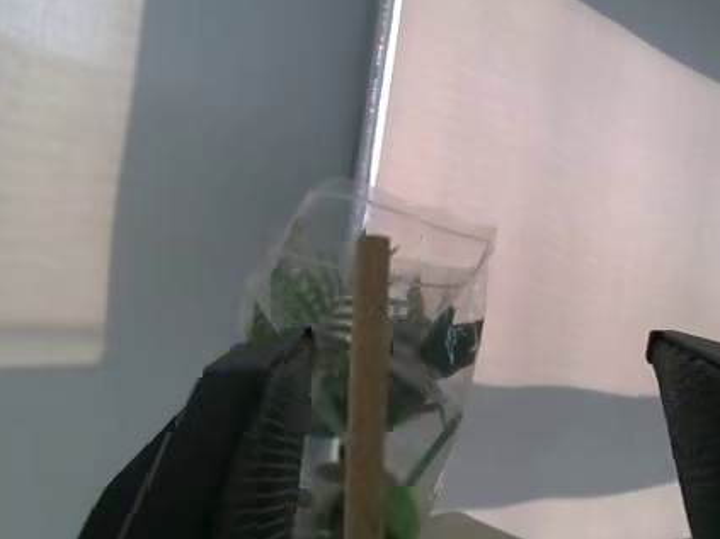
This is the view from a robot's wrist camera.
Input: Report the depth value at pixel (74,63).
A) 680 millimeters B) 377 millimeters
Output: A)
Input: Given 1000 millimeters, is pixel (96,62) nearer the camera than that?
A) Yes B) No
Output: A)
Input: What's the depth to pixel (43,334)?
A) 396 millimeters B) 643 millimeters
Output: B)
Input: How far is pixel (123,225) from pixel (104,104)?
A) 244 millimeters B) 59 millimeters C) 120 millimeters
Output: C)
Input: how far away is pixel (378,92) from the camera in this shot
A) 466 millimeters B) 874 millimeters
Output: B)
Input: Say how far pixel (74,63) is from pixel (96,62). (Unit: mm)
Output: 21 millimeters
